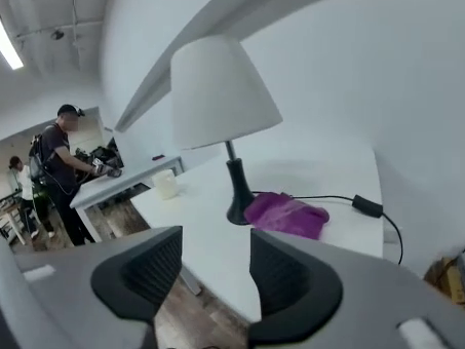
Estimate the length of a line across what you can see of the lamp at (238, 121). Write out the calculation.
Real size: about 14.8 cm
Opposite edges: (189, 148), (274, 103)
Size in pixels = sqrt((274 - 189)^2 + (148 - 103)^2) = 96 px
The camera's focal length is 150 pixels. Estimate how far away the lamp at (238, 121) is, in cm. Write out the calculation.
Distance from the camera = focal length * real size / size in pixels = 150 * 14.8 / 96 = 23.1 cm
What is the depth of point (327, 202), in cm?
27.8
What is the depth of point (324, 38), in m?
0.380
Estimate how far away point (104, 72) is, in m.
2.255
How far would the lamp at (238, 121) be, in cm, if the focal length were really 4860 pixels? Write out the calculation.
Distance from the camera = focal length * real size / size in pixels = 4860 * 14.8 / 96 = 749.2 cm
